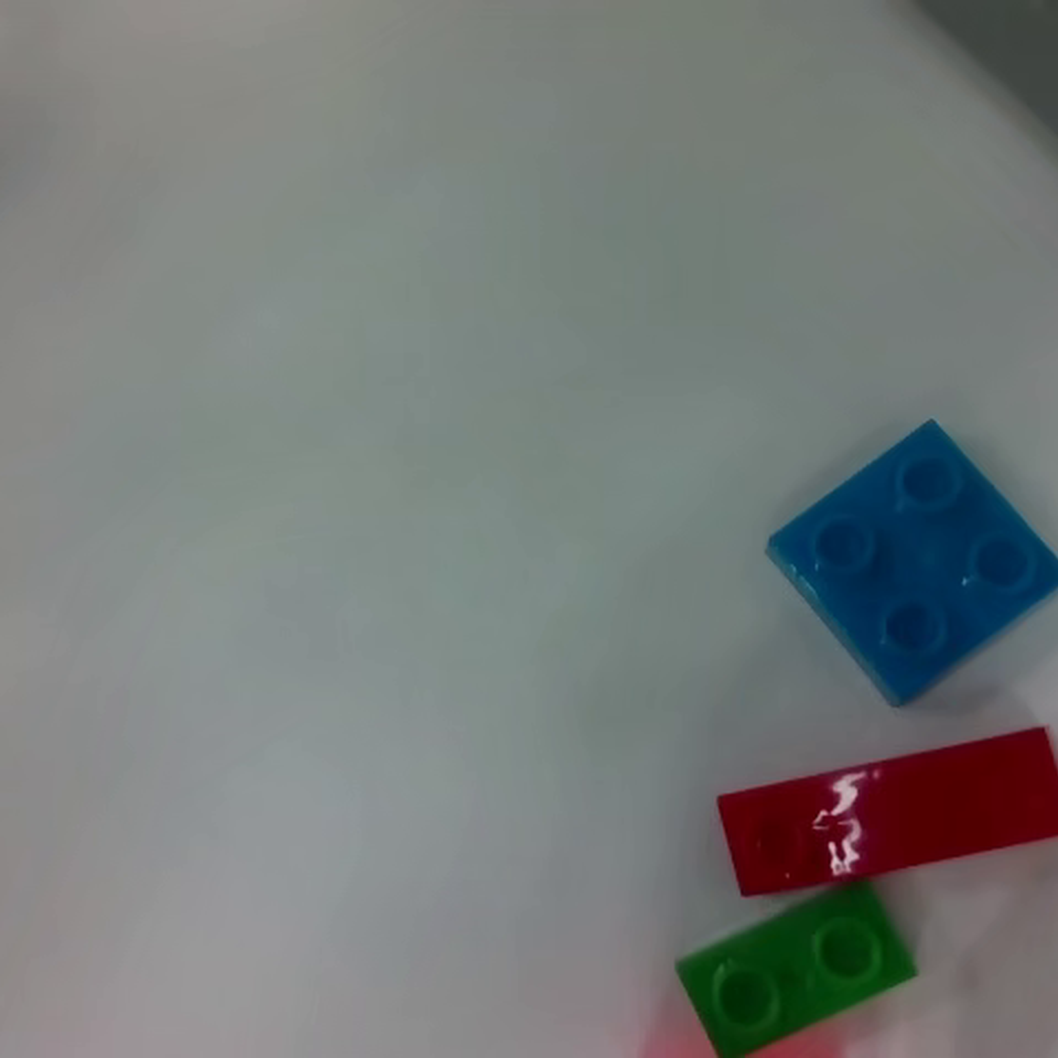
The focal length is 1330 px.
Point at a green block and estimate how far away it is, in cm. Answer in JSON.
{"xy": [794, 966], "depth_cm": 19.6}
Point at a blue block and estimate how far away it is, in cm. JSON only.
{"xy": [920, 558], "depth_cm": 20.4}
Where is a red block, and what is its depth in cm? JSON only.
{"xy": [898, 810], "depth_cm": 19.6}
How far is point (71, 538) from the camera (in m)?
0.239
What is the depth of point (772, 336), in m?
0.226
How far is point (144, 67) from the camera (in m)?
0.255
